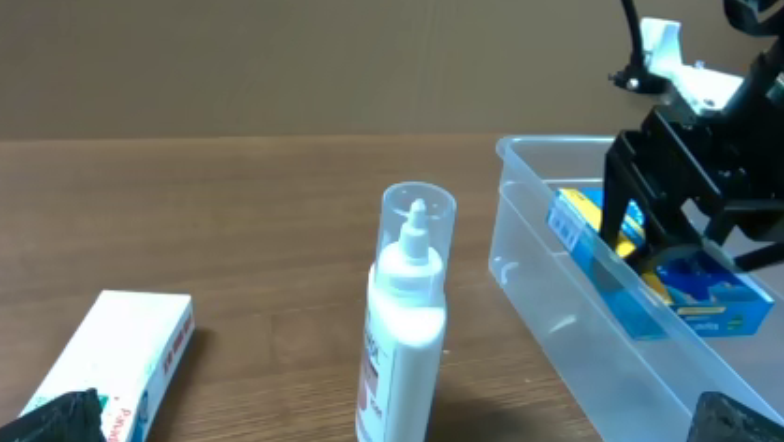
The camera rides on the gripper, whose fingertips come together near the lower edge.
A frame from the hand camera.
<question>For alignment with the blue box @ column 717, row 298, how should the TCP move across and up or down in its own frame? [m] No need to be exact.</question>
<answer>0.18 meters to the right, 0.12 meters down</answer>
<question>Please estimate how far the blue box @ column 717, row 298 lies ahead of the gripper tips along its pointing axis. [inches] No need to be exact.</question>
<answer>8 inches</answer>
